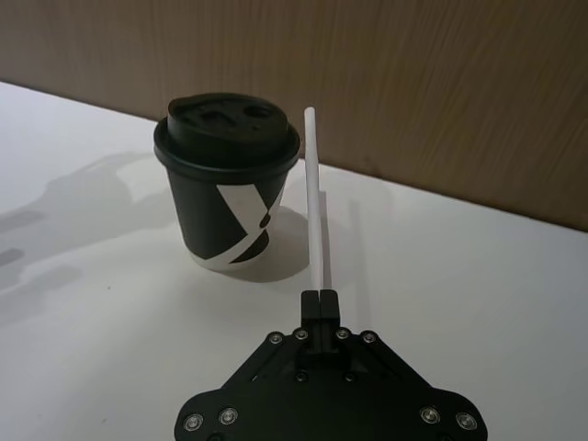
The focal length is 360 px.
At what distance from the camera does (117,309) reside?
0.745 feet

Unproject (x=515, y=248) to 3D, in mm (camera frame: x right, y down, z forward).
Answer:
(197, 25, 321)

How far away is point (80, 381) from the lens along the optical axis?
19.2 centimetres

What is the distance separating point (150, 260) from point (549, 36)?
1.131ft

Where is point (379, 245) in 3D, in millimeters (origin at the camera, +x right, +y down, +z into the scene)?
(70, 21, 301)

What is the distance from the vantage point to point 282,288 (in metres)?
0.255

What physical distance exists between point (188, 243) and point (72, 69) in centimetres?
31.1

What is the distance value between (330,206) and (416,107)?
0.123 metres

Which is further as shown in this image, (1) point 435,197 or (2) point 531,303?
(1) point 435,197

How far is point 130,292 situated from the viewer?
237 mm

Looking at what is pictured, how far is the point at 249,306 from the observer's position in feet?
0.790

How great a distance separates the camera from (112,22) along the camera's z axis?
0.365 metres

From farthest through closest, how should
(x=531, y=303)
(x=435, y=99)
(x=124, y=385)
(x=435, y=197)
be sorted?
(x=435, y=197) > (x=435, y=99) > (x=531, y=303) > (x=124, y=385)

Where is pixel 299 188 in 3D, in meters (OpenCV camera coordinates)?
(0.004, -0.030, 0.348)

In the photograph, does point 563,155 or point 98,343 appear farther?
point 563,155

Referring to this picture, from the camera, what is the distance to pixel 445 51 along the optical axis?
0.984 feet

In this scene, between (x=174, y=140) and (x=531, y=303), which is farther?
(x=531, y=303)

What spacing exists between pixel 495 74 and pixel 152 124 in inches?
13.86

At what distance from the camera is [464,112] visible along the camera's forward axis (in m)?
0.326

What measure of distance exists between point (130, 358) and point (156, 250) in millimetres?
85

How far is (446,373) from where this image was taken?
0.731 feet

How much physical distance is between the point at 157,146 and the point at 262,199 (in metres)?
0.066

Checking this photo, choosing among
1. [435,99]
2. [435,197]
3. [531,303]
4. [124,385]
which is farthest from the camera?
[435,197]
